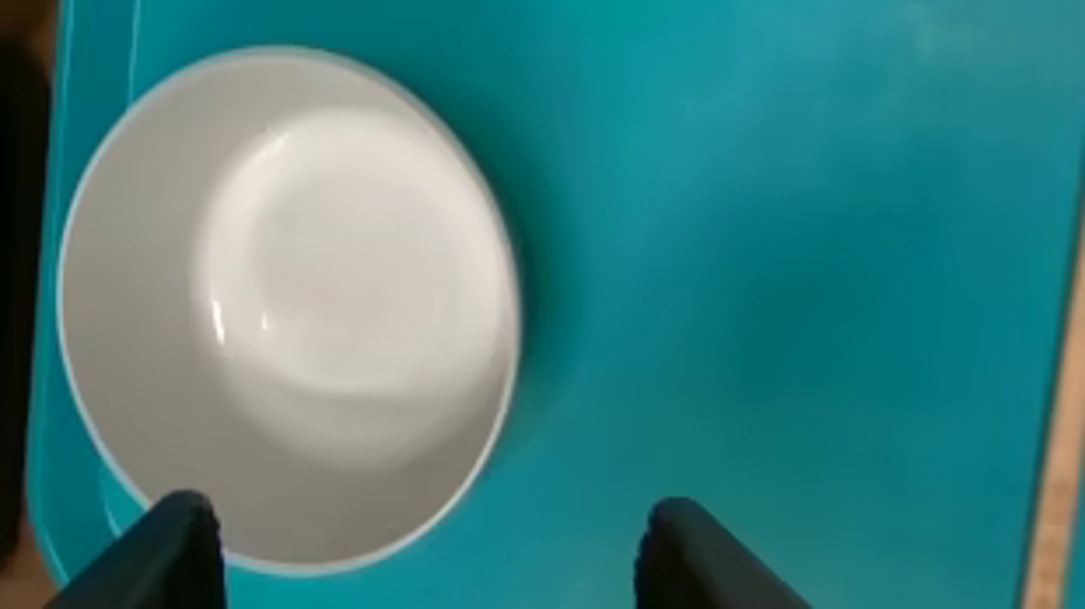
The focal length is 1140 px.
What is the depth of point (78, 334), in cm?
28.2
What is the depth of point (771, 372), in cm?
26.7
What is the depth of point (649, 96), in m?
0.277
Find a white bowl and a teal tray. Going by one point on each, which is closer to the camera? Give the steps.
White bowl: pixel (295, 306), depth ≈ 31.0 cm
Teal tray: pixel (817, 323), depth ≈ 26.4 cm
Compare the depths: 26.4 < 31.0
Answer: teal tray
